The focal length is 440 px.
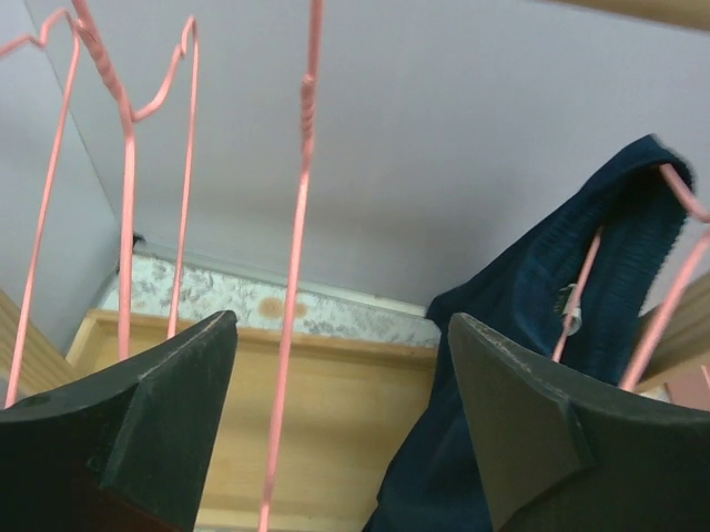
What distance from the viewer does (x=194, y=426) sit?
10.9 centimetres

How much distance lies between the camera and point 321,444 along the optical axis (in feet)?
1.85

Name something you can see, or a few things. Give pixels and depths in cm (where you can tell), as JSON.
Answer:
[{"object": "hanger", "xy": [286, 333]}, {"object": "navy garment", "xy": [462, 443], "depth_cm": 31.4}]

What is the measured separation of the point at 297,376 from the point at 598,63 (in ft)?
1.65

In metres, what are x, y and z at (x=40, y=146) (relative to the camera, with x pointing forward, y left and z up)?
(0.486, 0.346, 0.139)

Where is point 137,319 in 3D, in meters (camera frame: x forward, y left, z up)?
(0.574, 0.278, -0.066)

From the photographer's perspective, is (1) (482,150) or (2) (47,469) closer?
(2) (47,469)

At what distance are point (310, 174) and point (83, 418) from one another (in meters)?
0.51

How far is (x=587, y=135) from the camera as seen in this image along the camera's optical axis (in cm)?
45.5

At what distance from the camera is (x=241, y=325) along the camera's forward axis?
2.126ft

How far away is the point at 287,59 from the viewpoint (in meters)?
0.44

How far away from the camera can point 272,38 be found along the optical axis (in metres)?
0.42

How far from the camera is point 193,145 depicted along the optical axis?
0.54 m

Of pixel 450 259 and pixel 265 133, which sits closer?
pixel 265 133

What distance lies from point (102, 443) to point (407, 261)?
1.981 feet

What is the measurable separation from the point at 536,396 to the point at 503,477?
2.9cm

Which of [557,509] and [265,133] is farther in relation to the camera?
[265,133]

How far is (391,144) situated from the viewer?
0.50 meters
